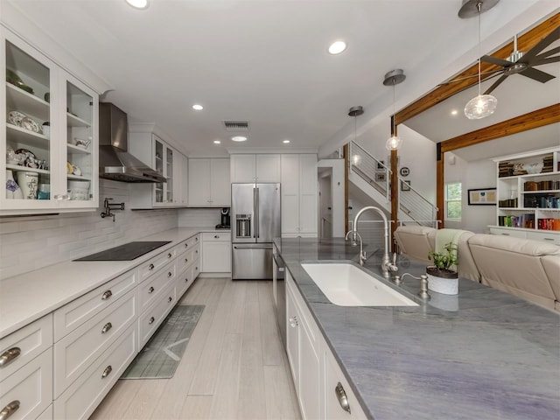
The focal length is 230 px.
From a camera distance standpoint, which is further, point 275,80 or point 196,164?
point 196,164

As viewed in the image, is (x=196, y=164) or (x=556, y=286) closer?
(x=556, y=286)

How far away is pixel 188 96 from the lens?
2270mm

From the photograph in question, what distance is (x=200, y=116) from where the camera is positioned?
2.78 meters

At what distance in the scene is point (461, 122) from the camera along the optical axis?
4.69m

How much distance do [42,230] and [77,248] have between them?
41cm

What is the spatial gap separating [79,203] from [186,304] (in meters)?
2.01

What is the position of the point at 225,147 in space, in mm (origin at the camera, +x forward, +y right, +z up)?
(4195, -989, 1131)

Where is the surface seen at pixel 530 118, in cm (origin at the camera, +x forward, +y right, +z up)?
(385, 416, 152)

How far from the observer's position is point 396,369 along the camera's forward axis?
2.10ft

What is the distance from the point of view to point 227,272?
440cm

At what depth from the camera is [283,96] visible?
2.30 metres

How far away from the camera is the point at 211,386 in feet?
5.87

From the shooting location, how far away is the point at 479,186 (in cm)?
532

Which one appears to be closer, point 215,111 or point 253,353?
point 253,353

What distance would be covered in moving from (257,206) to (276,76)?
2534 mm

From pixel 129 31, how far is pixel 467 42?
2.06 metres

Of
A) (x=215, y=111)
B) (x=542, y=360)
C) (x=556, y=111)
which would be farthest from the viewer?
(x=556, y=111)

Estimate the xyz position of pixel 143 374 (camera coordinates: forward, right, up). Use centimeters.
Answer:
(190, -112, -135)

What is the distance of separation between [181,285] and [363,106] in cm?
328

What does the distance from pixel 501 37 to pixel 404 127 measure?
6974 millimetres

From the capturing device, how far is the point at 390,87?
215cm

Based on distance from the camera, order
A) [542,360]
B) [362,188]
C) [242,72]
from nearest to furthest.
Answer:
[542,360] → [242,72] → [362,188]
